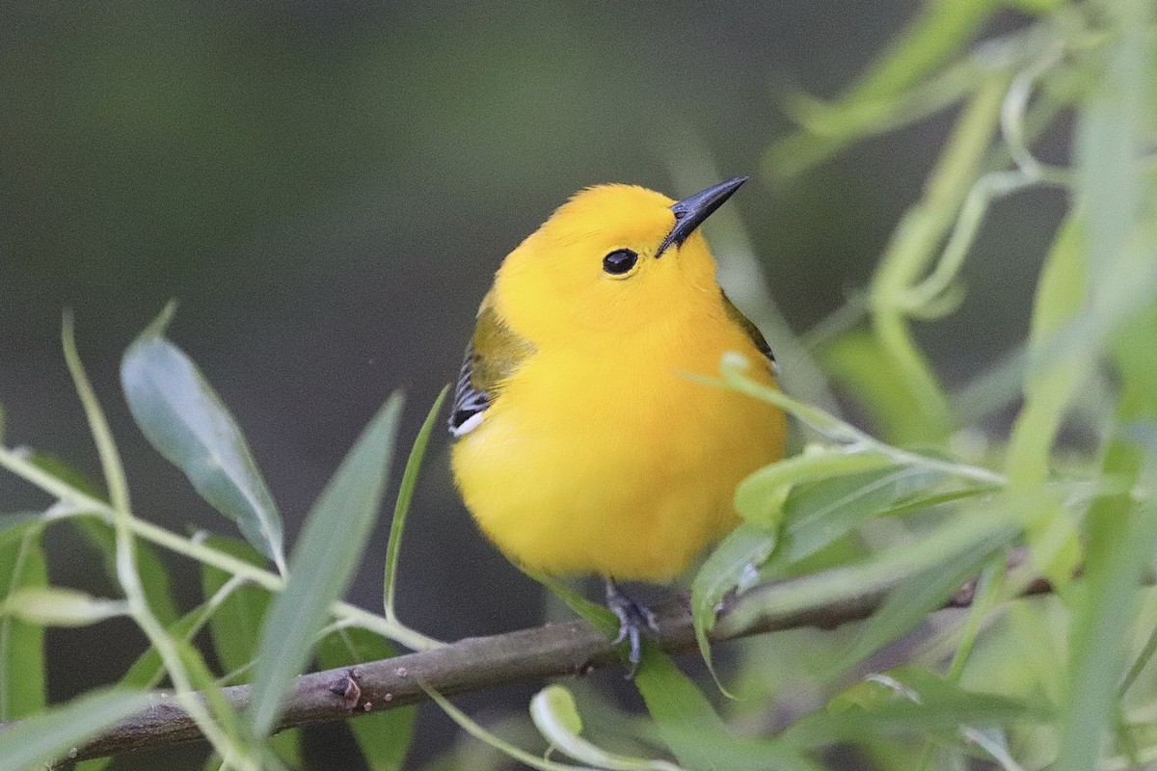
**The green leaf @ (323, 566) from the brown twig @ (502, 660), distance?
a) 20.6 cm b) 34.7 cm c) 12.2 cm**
c

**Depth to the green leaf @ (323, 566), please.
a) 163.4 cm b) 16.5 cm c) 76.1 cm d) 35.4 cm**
d

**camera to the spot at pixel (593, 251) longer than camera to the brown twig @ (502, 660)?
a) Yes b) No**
a

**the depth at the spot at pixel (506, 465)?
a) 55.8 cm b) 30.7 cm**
a

